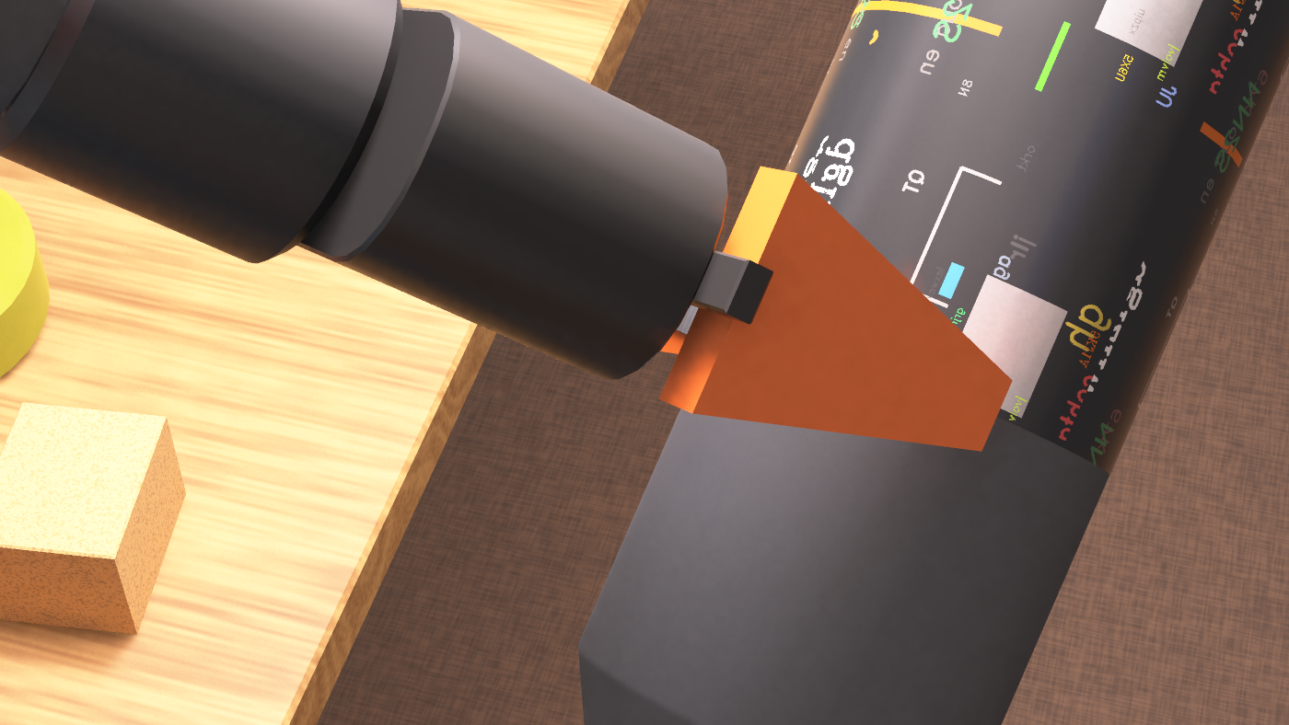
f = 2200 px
Query: In this picture, how far from the camera is the box seen at <85, 515>? No need to be exact.
Result: Approximately 29 inches.
Query: quick check: the spot at pixel <854, 571> or the spot at pixel <5, 460> closer to cam?
Result: The spot at pixel <854, 571>.
Query: Give me the range from the camera to the spot at pixel <492, 598>. No need to be exact.
Result: Approximately 69 inches.
Query: Estimate how far the spot at pixel <289, 258> lies from the box seen at <85, 515> in the physical scene. No need to be exact.
Result: Approximately 7 inches.
Query: how far the spot at pixel <849, 338> from the spot at pixel <854, 571>
No need to be exact.
Result: Approximately 2 inches.
